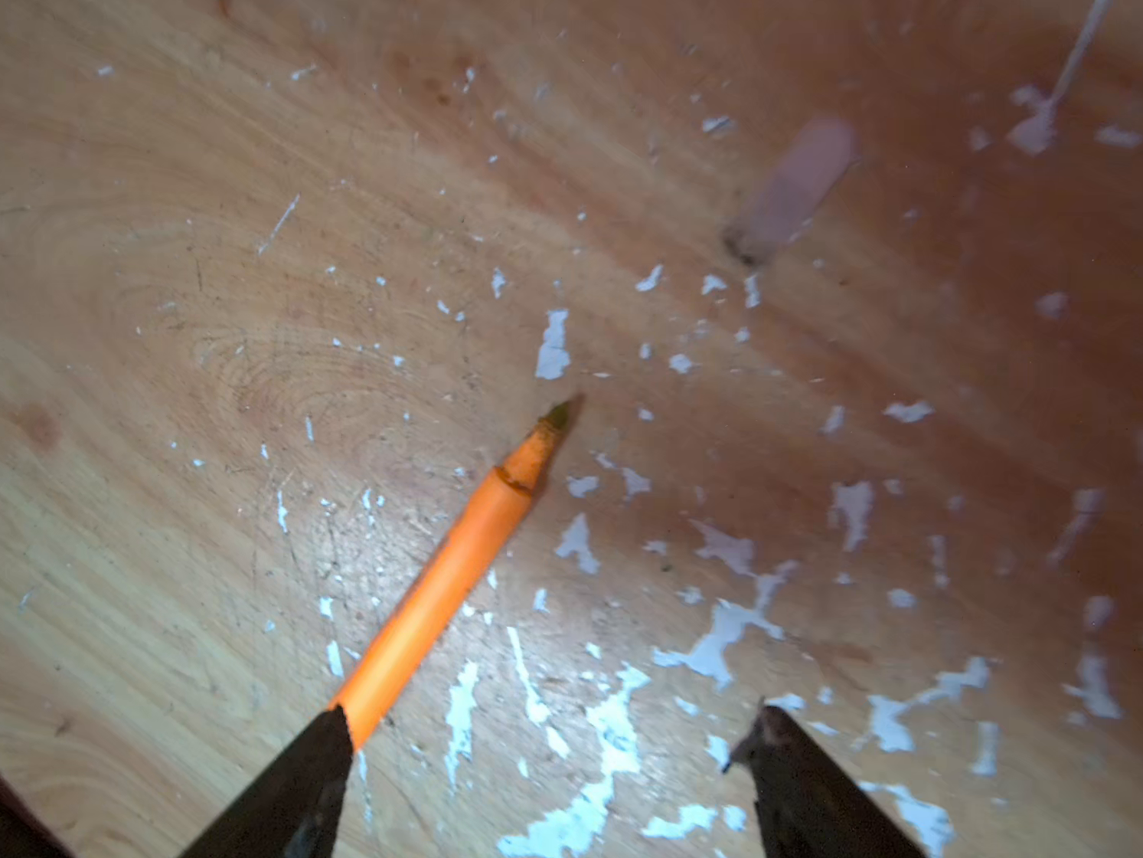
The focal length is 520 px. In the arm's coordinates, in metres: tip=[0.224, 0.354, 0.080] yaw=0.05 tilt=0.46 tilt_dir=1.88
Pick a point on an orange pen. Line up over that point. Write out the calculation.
Orange pen: at (499, 504)
Where the gripper would land: (571, 610)
Offset right in the picture ≈ -0.019 m
Offset up in the picture ≈ 0.033 m
Picture right, in the arm's axes = (cos(yaw), sin(yaw)) = (cos(0.05), sin(0.05)) = (0.999, 0.050)
Picture up, in the arm's axes = (-sin(yaw), cos(yaw)) = (-0.050, 0.999)
Move = offset right * picture right + offset up * picture up = -0.019 * (0.999, 0.050) + 0.033 * (-0.050, 0.999) = (-0.021, 0.032) m
Target = tip + move = (0.224, 0.354) + (-0.021, 0.032) = (0.203, 0.386) m
Distance to move = sqrt((-0.021)^2 + 0.032^2) = 0.038 m
Lined up before moving (within 0.02 m)? 0.038 >= 0.02, so no
